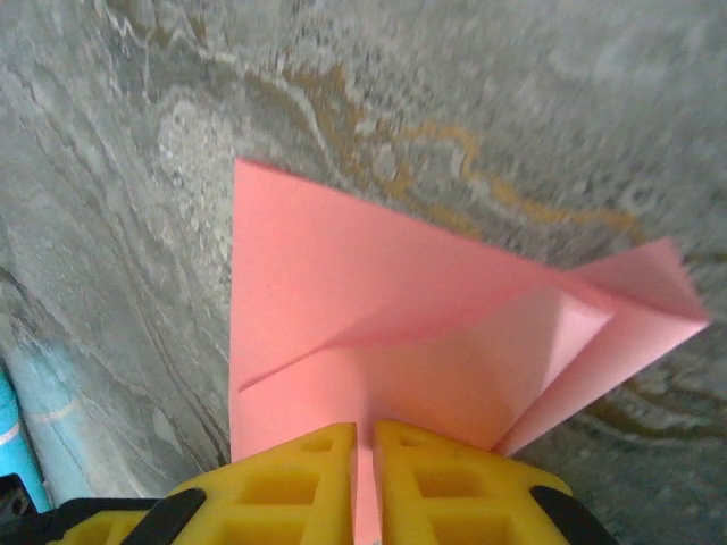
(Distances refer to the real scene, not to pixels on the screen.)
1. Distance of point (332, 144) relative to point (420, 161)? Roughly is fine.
2 cm
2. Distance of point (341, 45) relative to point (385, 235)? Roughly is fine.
3 cm
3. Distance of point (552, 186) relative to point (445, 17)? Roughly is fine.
3 cm
